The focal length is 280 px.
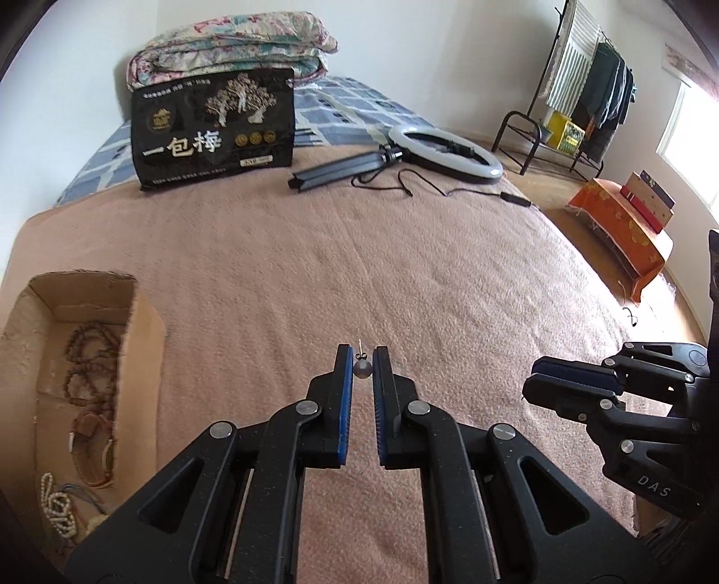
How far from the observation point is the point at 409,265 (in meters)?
0.282

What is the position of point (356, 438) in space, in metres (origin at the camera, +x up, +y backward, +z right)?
(-0.104, -0.165, -0.002)

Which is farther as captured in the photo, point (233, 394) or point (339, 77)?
point (339, 77)

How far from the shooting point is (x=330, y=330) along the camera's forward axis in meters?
0.218

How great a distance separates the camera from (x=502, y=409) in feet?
0.626

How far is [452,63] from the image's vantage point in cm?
127.3

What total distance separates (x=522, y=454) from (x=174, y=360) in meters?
0.222

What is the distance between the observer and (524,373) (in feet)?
0.706

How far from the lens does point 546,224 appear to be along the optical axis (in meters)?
0.423

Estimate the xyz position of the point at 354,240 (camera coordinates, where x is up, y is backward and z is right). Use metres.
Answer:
(0.046, -0.293, -0.006)

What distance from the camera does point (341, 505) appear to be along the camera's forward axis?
133 millimetres

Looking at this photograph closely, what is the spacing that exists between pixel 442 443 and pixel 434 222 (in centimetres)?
31.7

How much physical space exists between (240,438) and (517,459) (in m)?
0.078

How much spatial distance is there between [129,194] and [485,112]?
2177 mm

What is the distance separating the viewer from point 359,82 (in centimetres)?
107.0

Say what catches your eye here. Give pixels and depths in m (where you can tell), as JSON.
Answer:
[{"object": "clothes rack", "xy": [584, 90]}, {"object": "open cardboard box", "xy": [139, 324], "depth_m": 0.135}, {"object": "black snack bag", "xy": [216, 128], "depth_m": 0.292}, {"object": "folded quilt", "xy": [229, 45]}, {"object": "white pearl string", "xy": [56, 508]}, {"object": "pink blanket", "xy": [360, 270], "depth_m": 0.266}]

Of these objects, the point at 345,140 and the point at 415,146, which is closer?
the point at 415,146

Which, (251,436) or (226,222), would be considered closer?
(251,436)
